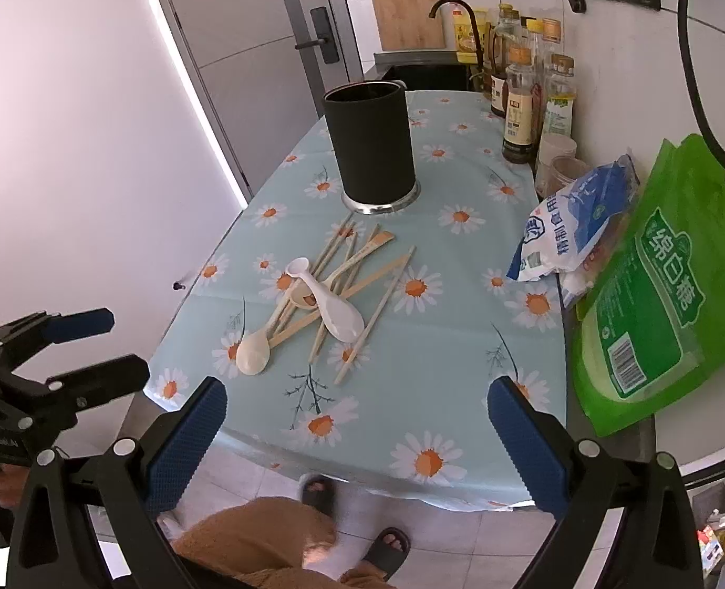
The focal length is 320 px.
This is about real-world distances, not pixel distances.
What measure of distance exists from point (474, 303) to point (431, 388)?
0.336ft

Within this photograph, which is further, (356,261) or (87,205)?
(87,205)

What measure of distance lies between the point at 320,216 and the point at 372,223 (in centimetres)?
8.3

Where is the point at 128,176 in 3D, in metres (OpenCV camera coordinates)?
(-1.095, -0.554, 1.145)

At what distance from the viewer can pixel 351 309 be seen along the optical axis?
1.073ft

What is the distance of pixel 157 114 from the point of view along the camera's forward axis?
3.925 feet

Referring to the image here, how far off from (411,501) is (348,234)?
930 millimetres

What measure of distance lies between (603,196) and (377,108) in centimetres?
25.9

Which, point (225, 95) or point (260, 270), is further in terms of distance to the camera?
point (225, 95)

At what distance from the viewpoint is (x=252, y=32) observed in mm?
1055

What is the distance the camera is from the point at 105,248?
3.603 ft

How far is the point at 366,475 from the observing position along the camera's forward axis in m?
0.24

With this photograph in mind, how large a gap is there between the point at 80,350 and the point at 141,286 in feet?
1.53

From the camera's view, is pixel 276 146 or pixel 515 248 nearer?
pixel 515 248

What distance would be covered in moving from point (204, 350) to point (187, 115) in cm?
165.9

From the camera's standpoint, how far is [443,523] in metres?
0.84

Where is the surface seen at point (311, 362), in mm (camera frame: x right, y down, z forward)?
(-50, 68, 314)

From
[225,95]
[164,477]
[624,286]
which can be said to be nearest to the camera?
[164,477]

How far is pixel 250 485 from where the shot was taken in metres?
1.01

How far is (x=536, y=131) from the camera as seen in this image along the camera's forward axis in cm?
42.1

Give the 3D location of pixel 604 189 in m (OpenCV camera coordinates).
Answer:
(0.222, -0.095, 0.222)

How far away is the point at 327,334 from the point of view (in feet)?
1.09

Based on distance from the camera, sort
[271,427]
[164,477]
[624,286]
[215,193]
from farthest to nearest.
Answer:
[215,193], [271,427], [624,286], [164,477]
